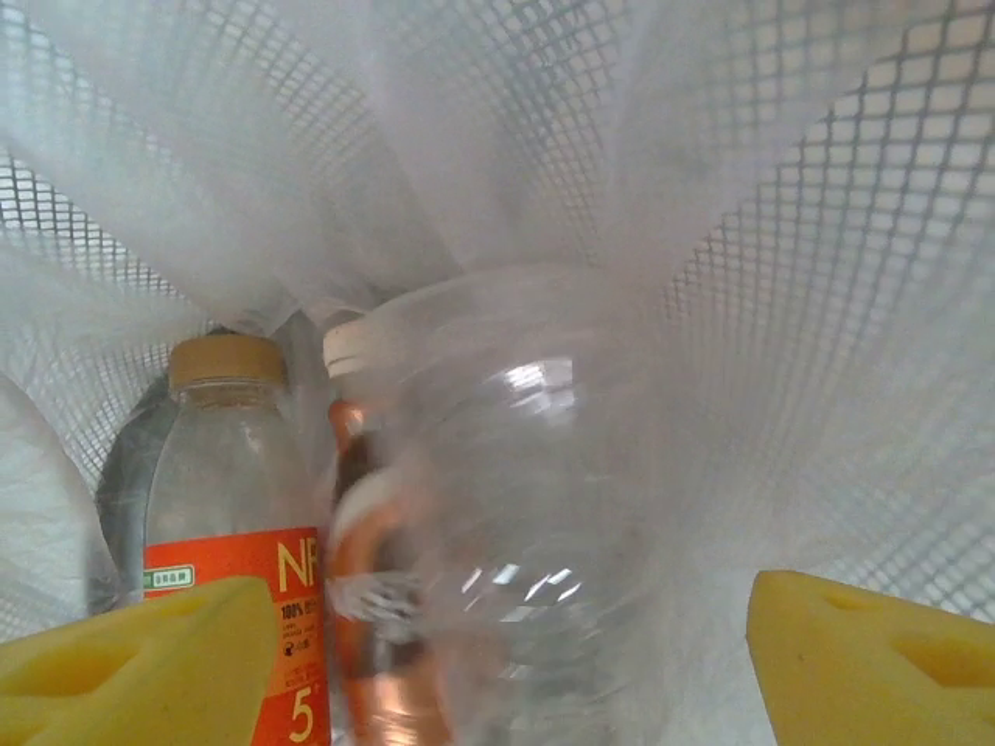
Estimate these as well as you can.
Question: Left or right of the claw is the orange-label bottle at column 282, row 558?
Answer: left

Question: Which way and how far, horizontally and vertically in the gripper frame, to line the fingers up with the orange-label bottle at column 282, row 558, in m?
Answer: 0.075 meters left / 0.074 meters down

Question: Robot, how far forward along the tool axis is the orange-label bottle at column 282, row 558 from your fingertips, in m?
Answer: 0.090 meters

